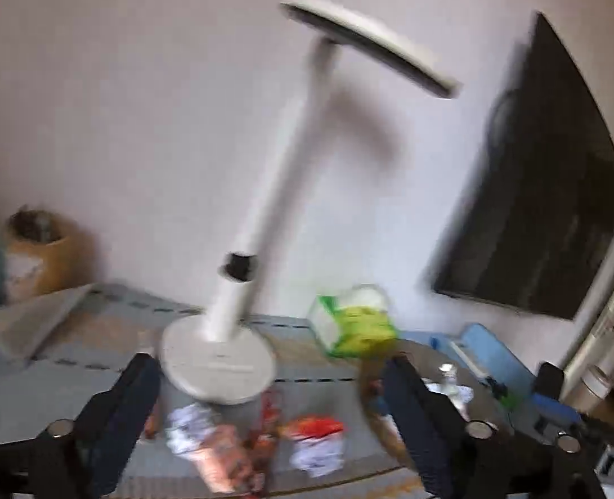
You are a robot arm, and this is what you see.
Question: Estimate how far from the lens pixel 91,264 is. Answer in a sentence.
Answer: It's roughly 395 mm from the lens.

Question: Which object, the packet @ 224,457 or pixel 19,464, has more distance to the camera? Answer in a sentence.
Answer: I think the packet @ 224,457.

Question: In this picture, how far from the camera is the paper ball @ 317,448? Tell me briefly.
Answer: Depth: 302 mm.

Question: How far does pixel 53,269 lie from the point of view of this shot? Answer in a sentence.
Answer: The camera is 315 mm from pixel 53,269.

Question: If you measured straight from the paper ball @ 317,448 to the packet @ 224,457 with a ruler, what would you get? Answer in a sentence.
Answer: It comes to 95 mm.

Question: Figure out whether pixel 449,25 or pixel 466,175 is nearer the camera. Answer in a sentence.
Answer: I'd say pixel 449,25.

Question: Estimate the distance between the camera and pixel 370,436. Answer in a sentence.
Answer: It's about 397 mm away.

